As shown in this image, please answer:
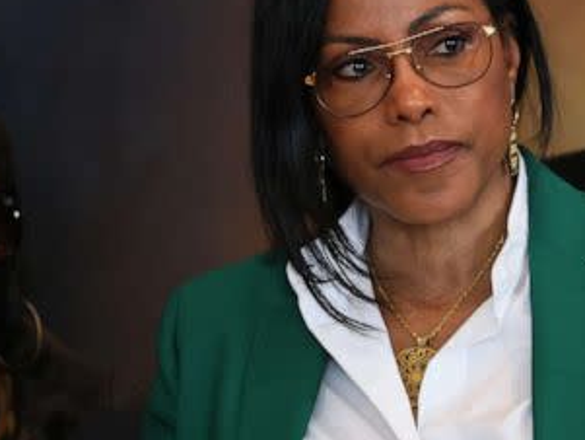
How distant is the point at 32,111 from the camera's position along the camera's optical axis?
8.01m

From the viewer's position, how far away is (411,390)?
5.46 m

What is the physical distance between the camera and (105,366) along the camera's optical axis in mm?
8079

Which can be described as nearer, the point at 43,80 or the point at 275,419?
the point at 275,419

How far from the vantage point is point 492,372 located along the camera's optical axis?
17.7 ft

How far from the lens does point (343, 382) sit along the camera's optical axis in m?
5.58

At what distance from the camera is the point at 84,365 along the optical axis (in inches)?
313

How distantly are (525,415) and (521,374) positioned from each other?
14cm

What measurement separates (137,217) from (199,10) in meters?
0.53

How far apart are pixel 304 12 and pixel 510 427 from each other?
30.4 inches

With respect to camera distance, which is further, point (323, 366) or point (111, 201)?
point (111, 201)

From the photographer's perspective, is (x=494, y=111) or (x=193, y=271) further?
(x=193, y=271)

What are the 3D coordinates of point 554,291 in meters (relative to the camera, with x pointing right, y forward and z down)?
(0.42, 5.38, 0.11)

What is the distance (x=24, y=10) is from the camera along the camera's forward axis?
26.2 ft

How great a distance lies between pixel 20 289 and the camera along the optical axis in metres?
7.33

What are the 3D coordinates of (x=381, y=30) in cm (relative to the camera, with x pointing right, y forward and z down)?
(14, 537, -30)

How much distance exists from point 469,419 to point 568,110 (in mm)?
3539

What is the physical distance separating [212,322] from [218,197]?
2.45 m

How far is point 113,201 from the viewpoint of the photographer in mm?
8176

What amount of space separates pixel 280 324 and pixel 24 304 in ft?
5.25

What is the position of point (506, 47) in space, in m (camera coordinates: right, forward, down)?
(0.37, 5.79, -0.30)
